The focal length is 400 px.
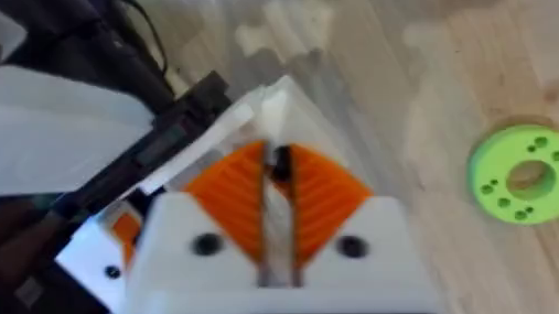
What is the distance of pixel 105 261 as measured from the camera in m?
0.235

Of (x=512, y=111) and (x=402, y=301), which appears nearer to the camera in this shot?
(x=402, y=301)

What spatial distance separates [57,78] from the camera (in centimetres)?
15.0

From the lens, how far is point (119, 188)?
0.204m

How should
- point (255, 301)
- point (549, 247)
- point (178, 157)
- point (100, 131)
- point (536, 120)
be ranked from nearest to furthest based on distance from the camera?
point (255, 301) < point (100, 131) < point (178, 157) < point (536, 120) < point (549, 247)

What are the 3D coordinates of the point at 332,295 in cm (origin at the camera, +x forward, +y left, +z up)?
(11.1, -1.4, -3.7)

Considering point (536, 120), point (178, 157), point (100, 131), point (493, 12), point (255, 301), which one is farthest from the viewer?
point (536, 120)

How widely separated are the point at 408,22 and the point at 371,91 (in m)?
0.065

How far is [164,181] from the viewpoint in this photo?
0.194 metres

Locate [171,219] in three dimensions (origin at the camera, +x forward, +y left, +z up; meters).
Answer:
(0.145, 0.039, -0.022)

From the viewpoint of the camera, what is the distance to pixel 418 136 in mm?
364

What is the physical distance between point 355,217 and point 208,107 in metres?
0.088

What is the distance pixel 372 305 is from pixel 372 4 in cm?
27.8

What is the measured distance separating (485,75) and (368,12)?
0.362 feet

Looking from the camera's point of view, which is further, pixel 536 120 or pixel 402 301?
pixel 536 120

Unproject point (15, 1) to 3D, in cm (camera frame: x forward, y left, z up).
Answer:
(16.9, 11.4, 6.7)

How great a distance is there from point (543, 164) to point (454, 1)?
0.533 ft

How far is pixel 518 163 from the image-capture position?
35.7 centimetres

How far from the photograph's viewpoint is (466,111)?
0.349m

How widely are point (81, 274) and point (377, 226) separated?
0.617 feet

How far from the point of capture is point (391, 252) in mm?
125

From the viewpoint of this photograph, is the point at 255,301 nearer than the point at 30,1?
Yes

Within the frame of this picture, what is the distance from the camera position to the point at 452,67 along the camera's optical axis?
336 mm
